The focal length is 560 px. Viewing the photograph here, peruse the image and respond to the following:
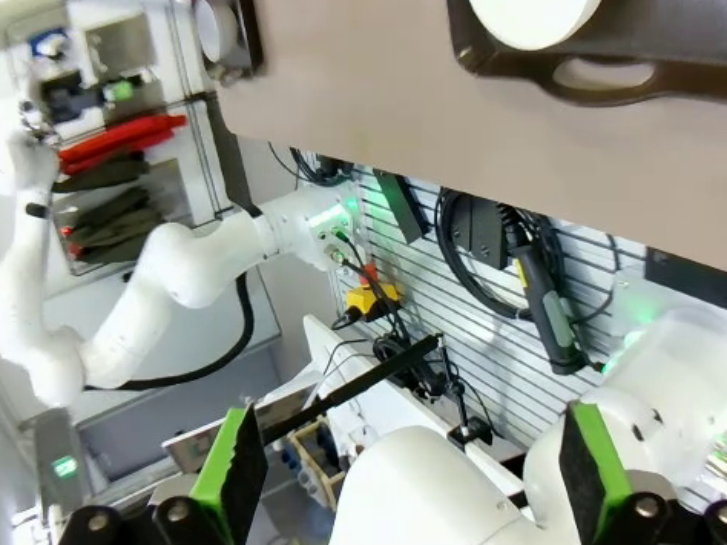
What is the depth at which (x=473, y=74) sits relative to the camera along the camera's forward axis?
0.434 metres

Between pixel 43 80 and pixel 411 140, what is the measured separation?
25.33 inches

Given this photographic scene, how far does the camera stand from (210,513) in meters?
0.119

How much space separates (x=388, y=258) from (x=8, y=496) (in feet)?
12.116

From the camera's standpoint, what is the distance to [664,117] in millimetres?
329

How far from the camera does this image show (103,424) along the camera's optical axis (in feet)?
13.845

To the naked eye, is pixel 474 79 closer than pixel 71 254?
Yes

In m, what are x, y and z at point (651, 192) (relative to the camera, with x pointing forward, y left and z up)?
(0.365, -0.208, 0.058)

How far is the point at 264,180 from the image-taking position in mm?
4203

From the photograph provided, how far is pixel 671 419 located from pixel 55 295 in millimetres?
4453

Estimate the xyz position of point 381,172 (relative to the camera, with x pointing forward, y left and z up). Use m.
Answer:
(0.927, -0.029, 0.168)

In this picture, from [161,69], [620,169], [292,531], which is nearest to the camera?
[620,169]

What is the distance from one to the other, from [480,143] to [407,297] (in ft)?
1.955

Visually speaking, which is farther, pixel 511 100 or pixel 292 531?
pixel 292 531

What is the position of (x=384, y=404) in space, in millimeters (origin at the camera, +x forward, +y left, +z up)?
(1208, -44, -292)

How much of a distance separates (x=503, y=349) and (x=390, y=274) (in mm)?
312

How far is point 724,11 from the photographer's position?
257 millimetres

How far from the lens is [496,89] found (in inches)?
18.12

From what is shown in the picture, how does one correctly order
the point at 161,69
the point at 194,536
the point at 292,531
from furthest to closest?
the point at 161,69 → the point at 292,531 → the point at 194,536

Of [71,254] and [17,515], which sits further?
[71,254]

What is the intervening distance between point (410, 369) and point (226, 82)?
675 millimetres

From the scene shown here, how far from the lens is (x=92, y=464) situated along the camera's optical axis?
4.286 m

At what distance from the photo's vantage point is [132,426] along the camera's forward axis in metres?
4.359
